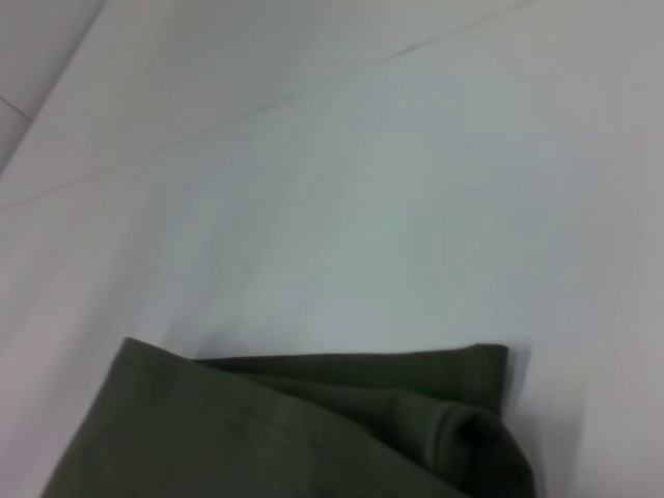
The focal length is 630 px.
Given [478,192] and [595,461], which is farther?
[478,192]

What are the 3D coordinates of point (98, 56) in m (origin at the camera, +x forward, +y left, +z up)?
(0.934, 0.353, 0.288)

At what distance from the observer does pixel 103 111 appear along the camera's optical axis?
790 millimetres

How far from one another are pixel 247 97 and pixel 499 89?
27.0cm

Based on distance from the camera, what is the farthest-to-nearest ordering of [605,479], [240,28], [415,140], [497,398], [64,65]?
1. [64,65]
2. [240,28]
3. [415,140]
4. [497,398]
5. [605,479]

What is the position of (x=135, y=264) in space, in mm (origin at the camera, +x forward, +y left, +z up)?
(517, 166, -10)

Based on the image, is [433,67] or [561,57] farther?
[433,67]

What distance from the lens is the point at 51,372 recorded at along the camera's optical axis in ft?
1.635

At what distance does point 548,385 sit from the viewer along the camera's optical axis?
0.820ft

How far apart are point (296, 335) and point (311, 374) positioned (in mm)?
32

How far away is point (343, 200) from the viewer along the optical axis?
395 millimetres

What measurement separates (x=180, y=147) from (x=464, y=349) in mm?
401

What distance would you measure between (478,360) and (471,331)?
0.059 ft

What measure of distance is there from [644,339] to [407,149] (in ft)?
0.624

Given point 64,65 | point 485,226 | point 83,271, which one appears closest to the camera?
point 485,226

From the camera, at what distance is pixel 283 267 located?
39.5cm

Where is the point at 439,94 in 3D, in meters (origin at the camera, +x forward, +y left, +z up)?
(0.397, -0.064, 0.099)

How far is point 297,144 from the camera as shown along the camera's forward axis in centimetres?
46.8

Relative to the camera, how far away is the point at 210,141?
562mm

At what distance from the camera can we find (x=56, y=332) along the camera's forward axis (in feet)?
1.750

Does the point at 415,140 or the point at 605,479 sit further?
the point at 415,140

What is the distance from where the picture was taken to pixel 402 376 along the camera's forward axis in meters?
0.293

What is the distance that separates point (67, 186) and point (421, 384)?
569mm
